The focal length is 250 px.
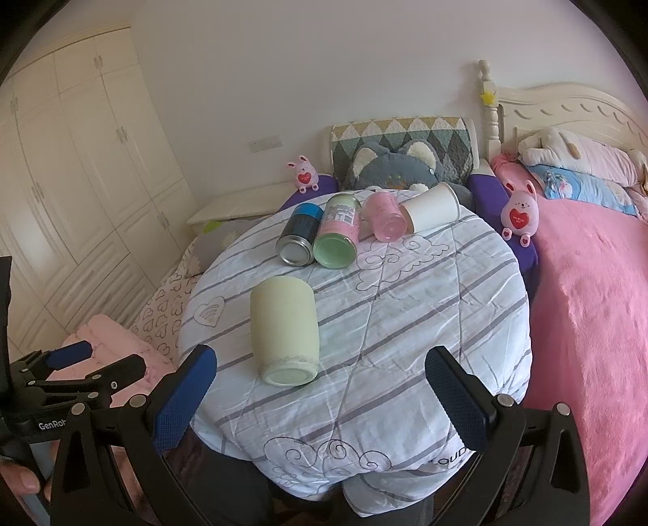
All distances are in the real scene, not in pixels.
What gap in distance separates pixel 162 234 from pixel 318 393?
204.0 centimetres

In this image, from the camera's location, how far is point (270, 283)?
27.4 centimetres

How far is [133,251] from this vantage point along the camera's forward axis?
4.948 feet

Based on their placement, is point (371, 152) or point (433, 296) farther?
point (371, 152)

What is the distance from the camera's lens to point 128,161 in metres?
1.350

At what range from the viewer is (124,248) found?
56.79 inches

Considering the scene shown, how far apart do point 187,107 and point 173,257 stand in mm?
1245

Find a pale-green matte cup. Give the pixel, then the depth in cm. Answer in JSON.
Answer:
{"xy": [284, 330], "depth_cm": 23.5}

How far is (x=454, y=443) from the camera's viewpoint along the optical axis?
0.547ft

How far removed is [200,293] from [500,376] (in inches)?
18.62

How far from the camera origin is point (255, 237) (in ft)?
1.746

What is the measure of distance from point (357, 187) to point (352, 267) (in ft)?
2.469

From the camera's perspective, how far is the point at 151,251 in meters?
1.668

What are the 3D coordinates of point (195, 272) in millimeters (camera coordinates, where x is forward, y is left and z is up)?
(1338, 727, 25)

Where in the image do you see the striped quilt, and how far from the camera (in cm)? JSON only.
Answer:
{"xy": [425, 324], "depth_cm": 26.1}

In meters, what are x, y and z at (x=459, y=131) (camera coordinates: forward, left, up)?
(0.834, -0.618, 0.642)

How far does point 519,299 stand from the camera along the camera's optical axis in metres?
0.244

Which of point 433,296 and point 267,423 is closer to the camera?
point 267,423
